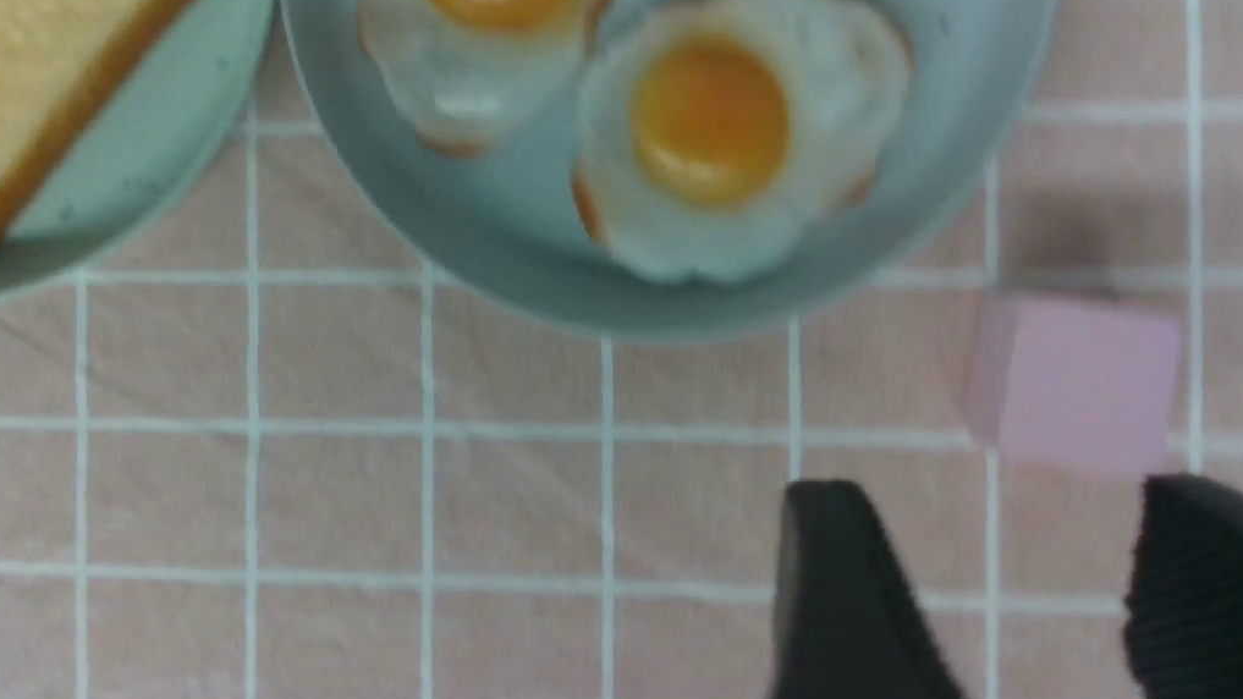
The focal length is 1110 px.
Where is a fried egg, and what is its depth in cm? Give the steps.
Pixel: (742, 100)
Endpoints: (578, 121), (882, 145)
Apparent span = √((882 - 578)² + (145 - 121)²) = 305 px
Actual span ≈ 7.6 cm
Depth = focal length · actual span / apparent span = 1110 · 7.6 / 305 = 27.7 cm
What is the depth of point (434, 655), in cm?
29.4
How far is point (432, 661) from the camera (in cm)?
29.4
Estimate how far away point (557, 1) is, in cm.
28.1
